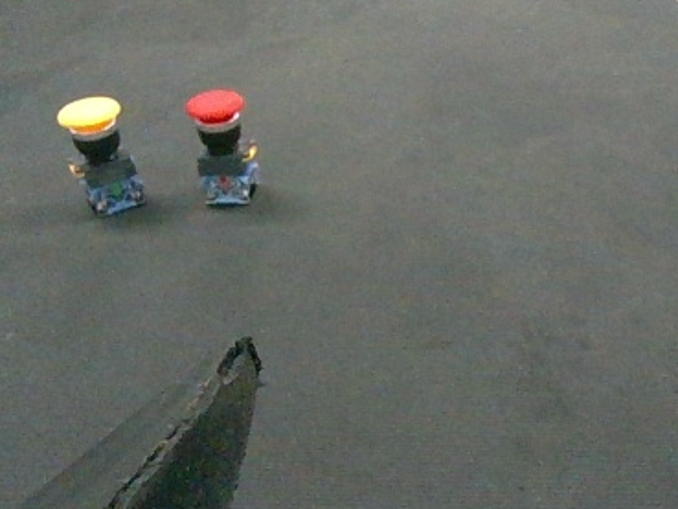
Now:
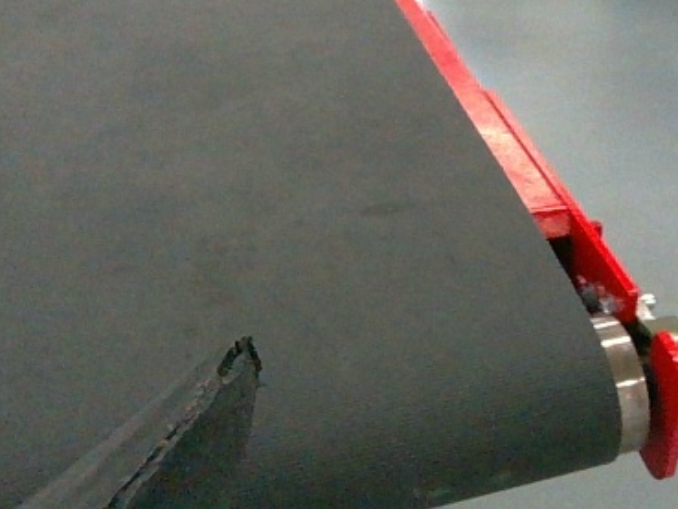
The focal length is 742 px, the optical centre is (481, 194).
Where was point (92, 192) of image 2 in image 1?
[399, 232]
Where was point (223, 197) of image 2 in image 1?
[540, 263]
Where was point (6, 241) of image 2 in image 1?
[316, 281]
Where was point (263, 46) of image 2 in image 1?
[560, 73]
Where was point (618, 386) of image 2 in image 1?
out of view
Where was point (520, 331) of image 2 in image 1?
out of view
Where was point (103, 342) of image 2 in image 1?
[425, 444]
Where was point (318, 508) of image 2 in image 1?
out of view
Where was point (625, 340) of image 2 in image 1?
out of view
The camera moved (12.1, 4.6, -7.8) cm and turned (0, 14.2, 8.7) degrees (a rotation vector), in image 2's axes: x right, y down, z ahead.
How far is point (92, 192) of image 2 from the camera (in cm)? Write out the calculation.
Match in image 1: (399, 232)
Lens distortion: small
With the camera's turn undone = (399, 232) rotated by (0, -14.2, -8.7) degrees = (212, 262)
Shift in x = 212 - 92 = 120 px
Pixels from centre = 212 - 481 = -269 px
Depth = (focal length × move right - pixels from centre × move ahead) / shift = (742 × 12.1 - (-269) × (-7.8)) / 120 = (8978.2 - 2098.2) / 120 = 6880 / 120 = 57.3 cm
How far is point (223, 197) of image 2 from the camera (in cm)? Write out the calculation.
Match in image 1: (540, 263)
Lens distortion: small
With the camera's turn undone = (540, 263) rotated by (0, -14.2, -8.7) degrees = (365, 268)
Shift in x = 365 - 223 = 142 px
Pixels from centre = 365 - 481 = -116 px
Depth = (focal length × move right - pixels from centre × move ahead) / shift = (742 × 12.1 - (-116) × (-7.8)) / 142 = (8978.2 - 904.8) / 142 = 8073.4 / 142 = 56.9 cm
